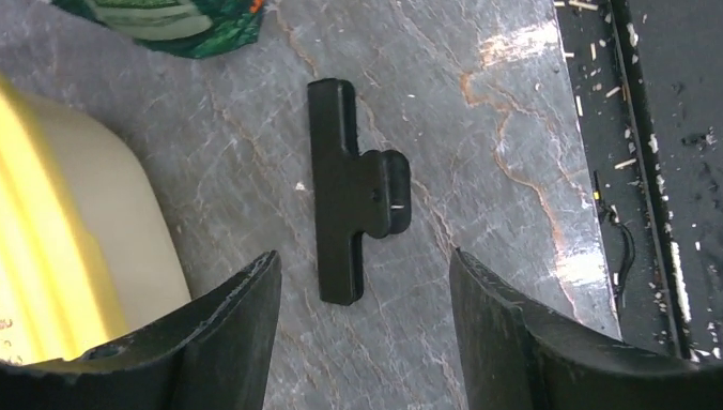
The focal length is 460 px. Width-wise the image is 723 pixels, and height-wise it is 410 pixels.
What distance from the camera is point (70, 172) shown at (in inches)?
6.88

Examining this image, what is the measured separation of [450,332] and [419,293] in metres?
0.02

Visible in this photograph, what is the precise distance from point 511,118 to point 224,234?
149 mm

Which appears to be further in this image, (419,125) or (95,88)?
(95,88)

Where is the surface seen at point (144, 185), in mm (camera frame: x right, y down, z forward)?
(-107, -10, 229)

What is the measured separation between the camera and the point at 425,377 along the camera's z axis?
0.21 metres

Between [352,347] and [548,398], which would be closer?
[548,398]

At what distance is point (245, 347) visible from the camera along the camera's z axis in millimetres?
106

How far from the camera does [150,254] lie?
0.21 metres

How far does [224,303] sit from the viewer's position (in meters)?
0.10

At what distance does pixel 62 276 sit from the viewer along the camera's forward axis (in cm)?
15.8

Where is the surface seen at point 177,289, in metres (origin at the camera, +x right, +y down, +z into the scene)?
(-0.089, 0.041, 0.224)

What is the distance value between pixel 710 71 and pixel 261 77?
184mm

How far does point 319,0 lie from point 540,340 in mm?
179

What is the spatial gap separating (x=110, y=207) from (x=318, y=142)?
90 millimetres

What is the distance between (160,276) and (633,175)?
0.21 meters

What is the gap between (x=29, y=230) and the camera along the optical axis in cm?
15.6

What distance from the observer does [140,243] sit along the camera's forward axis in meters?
0.20

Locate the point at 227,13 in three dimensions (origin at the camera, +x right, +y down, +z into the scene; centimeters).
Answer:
(-5.5, -7.8, 18.9)

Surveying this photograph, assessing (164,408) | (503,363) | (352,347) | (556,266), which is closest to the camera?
(164,408)

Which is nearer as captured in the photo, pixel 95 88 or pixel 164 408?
pixel 164 408

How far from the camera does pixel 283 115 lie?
219 mm

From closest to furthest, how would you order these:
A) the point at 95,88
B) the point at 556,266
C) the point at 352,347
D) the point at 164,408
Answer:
the point at 164,408 → the point at 556,266 → the point at 352,347 → the point at 95,88
